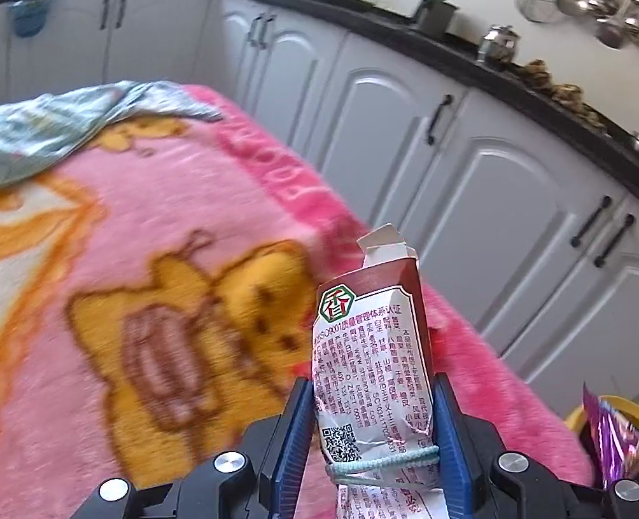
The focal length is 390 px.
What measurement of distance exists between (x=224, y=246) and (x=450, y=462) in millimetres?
290

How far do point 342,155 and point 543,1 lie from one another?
884 mm

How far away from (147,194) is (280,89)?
3.165ft

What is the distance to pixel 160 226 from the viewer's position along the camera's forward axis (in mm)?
333

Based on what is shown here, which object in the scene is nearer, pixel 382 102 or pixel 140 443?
pixel 140 443

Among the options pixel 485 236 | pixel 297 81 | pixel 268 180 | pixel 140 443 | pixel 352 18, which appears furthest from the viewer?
pixel 297 81

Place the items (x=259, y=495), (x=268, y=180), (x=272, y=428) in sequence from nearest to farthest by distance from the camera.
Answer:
1. (x=259, y=495)
2. (x=272, y=428)
3. (x=268, y=180)

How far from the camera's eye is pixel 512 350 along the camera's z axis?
824 millimetres

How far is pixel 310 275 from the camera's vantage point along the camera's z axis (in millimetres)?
334

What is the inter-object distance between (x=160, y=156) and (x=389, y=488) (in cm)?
43.3

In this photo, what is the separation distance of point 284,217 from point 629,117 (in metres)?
1.167

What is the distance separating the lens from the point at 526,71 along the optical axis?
95.5 cm

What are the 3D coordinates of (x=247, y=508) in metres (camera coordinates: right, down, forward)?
(-0.016, 0.048, 0.065)

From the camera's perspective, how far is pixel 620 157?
20.95 inches

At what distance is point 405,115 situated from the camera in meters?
0.890

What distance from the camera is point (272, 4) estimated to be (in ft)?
3.668

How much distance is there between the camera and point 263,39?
1.200m

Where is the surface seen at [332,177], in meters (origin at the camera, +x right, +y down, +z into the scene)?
(0.035, -0.239, 1.131)

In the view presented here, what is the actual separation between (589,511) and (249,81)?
1475 mm

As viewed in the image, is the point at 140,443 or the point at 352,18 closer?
the point at 140,443

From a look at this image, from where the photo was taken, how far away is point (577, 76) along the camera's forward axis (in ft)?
3.177

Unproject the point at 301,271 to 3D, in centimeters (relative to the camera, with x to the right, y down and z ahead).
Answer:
(-1.5, 1.0, 32.6)

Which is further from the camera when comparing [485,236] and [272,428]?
[485,236]
